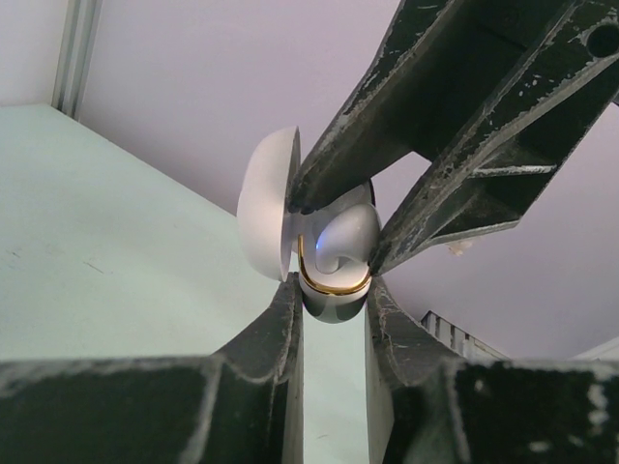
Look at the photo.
How much is the distance from the surface at (160, 269) to the surface at (293, 54)? I need it in inches. -> about 14.1 inches
When you look at this photo, can you tell me which of the two, the surface at (293, 54) or the surface at (230, 175), is positioned farther away from the camera that took it? -> the surface at (230, 175)
Need depth of the surface at (160, 269) from the camera. I need it in inches. -> about 20.6 inches
At what distance from the camera does the surface at (599, 190) appear? I need it in inches. -> about 21.8 inches
how far away is the surface at (366, 19) from the camera in this shot
I need it in inches. -> about 22.4 inches
Straight-line distance, the surface at (80, 59) to the surface at (230, 175)? I need it in inches. -> about 12.0 inches
Distance of the surface at (105, 240) from the lens? I need it in inches. -> about 20.7 inches
